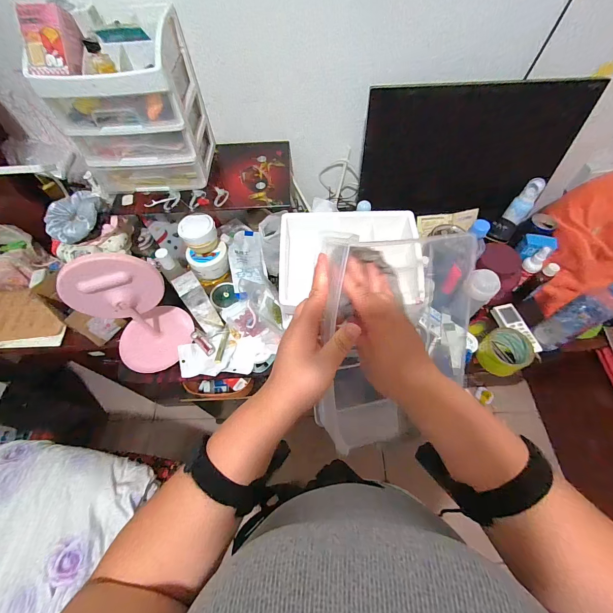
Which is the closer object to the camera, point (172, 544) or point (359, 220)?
point (172, 544)

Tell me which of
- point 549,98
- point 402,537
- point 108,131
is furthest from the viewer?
point 549,98

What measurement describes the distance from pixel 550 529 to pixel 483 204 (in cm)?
87.8

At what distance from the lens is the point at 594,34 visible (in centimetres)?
70.0

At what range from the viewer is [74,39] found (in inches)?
19.00

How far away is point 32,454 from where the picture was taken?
67.7 cm

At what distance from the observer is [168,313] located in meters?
0.770

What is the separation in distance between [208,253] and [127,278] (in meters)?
0.201

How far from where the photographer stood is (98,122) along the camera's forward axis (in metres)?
0.571

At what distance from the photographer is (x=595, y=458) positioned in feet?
3.539

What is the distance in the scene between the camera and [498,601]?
175 mm

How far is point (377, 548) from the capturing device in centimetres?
21.0

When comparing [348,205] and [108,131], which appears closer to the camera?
[108,131]

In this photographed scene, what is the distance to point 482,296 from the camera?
2.060 ft

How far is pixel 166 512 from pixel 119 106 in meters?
0.691

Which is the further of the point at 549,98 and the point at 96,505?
the point at 549,98

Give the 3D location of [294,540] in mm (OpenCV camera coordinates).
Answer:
(-9, 163, 213)

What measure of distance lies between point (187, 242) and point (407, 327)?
21.63 inches

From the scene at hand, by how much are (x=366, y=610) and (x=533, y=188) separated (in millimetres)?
813

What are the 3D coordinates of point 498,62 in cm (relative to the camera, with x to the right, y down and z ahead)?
(43.0, -55.0, 68.1)

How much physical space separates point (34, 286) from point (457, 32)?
1.199m

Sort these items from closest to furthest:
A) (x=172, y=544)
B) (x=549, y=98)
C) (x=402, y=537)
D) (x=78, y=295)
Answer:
(x=402, y=537)
(x=172, y=544)
(x=78, y=295)
(x=549, y=98)

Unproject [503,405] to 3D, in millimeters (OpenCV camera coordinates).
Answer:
(825, 412, 1297)
